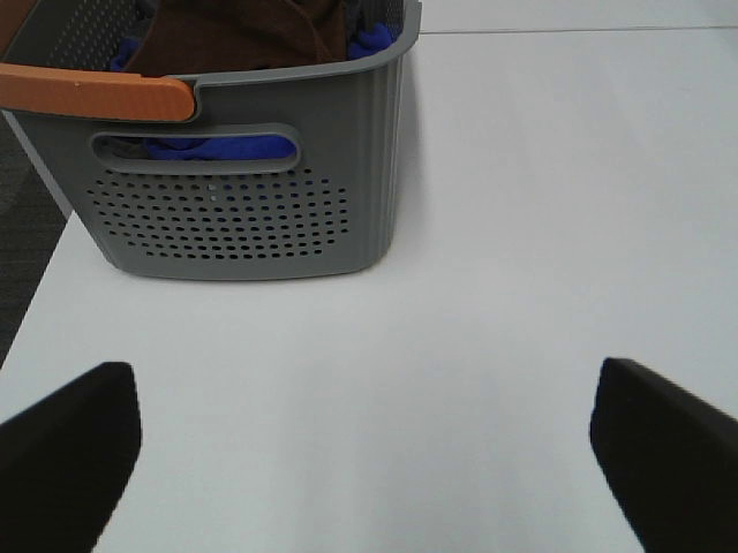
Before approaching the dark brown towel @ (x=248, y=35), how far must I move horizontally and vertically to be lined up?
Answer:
That's 93 mm to the left and 72 mm up.
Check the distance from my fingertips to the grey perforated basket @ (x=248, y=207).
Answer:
Around 273 mm, I'd say.
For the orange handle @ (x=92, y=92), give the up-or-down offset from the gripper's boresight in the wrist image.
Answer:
Around 44 mm up, I think.
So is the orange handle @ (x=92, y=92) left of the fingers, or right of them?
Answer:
Hmm, left.
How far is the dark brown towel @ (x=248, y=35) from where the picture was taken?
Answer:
Estimated at 476 mm.
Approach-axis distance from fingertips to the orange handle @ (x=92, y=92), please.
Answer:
Roughly 210 mm ahead of the tips.
